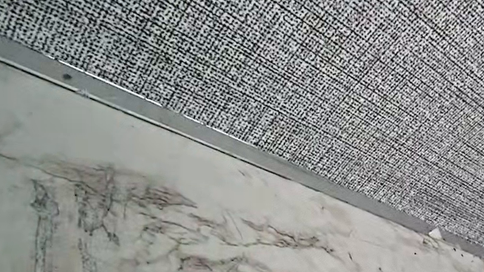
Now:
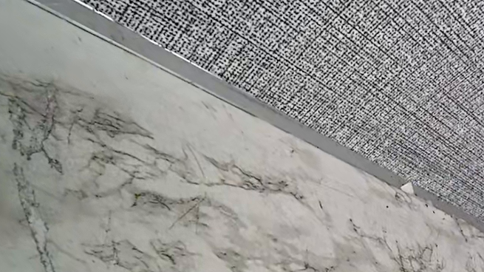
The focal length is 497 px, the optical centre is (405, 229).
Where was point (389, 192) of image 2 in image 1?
[417, 239]
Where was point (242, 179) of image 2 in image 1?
[276, 237]
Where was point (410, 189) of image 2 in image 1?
[438, 235]
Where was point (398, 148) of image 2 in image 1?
[424, 197]
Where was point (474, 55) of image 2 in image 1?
out of view
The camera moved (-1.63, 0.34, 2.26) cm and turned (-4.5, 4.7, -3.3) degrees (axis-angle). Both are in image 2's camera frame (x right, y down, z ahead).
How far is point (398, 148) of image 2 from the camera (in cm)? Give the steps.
In image 1: (424, 197)
Lens distortion: small, but non-square pixels can throw off triangulation
Depth by eye ≈ 60.9 cm
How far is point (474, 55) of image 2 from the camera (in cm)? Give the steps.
In image 1: out of view, so can't triangulate
Depth by eye ≈ 51.2 cm
